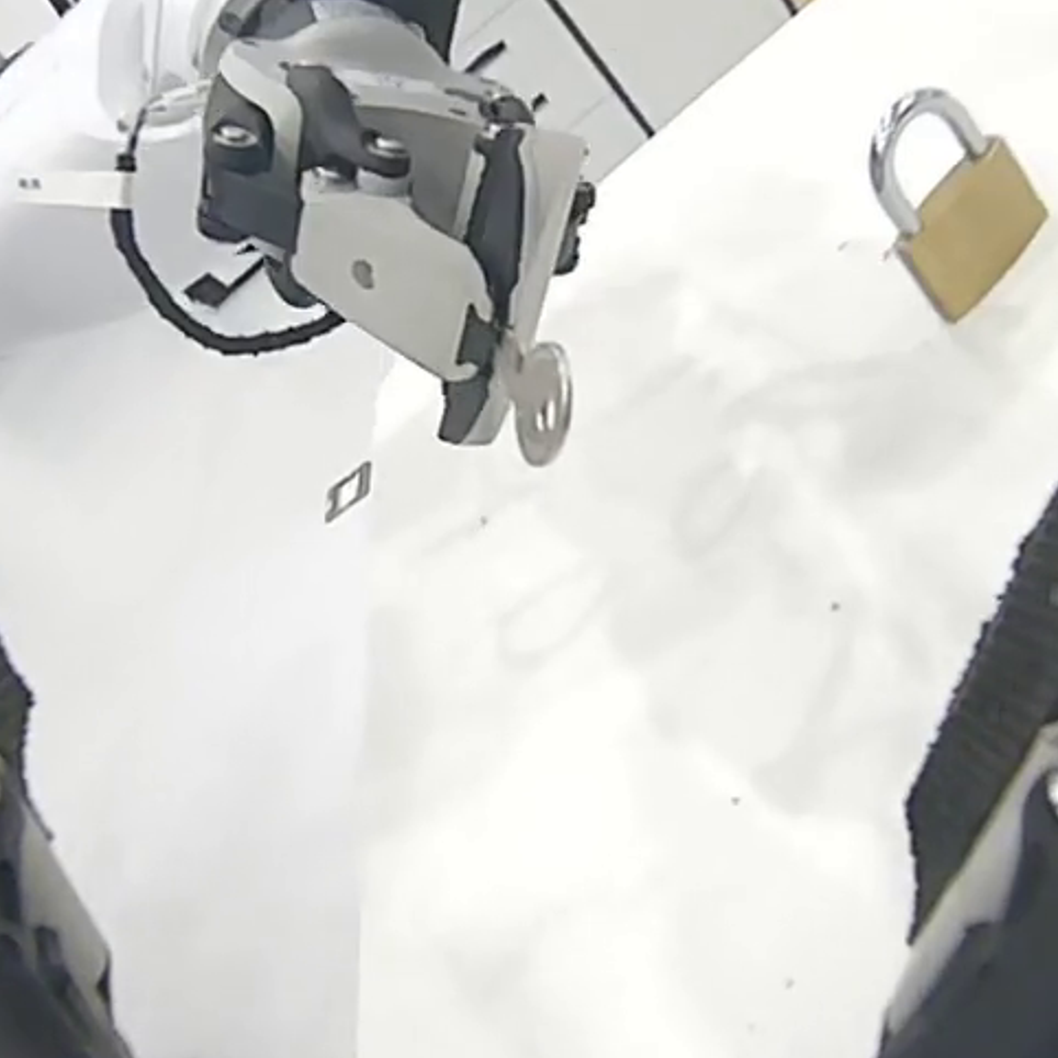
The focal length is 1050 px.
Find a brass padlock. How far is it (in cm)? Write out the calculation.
Pixel: (971, 229)
Edge pixels: (900, 229), (1014, 158)
Size in the image = sqrt((1014 - 900)^2 + (229 - 158)^2) = 134 px
Actual size: about 4.2 cm
Distance = focal length * actual size / size in the image = 1050 * 4.2 / 134 = 32.9 cm
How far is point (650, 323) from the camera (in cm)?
45.0
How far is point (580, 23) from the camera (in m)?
2.001
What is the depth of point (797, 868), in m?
0.239
